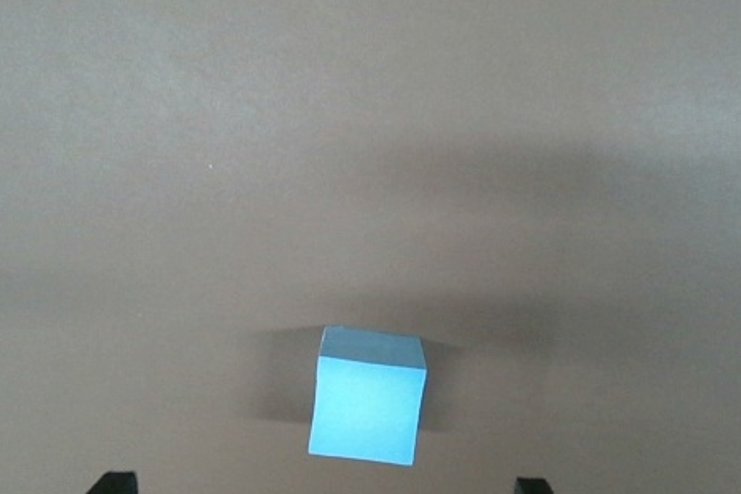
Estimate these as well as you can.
1. Edge to edge, how wide is the blue block at <370, 371>? Round it.
I'd estimate 6 cm.
2. How far does the camera sit from the blue block at <370, 371>? Round it.
The depth is 36 cm.
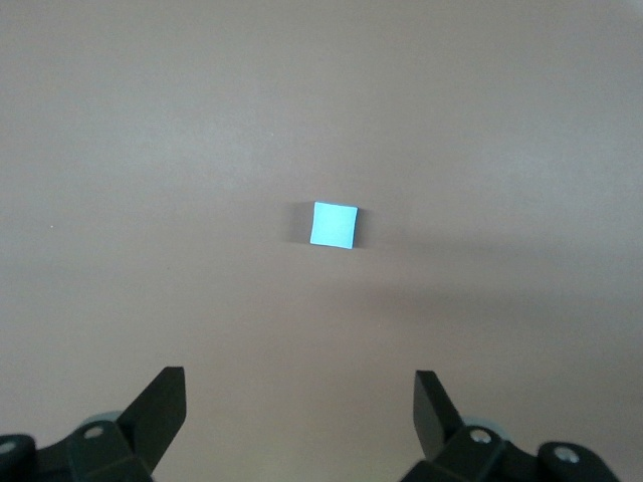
3. Edge to edge, how wide is the light blue block at <334, 221>? Round it.
I'd estimate 6 cm.
4. How far does the camera sit from the light blue block at <334, 221>? Round it.
The depth is 56 cm.
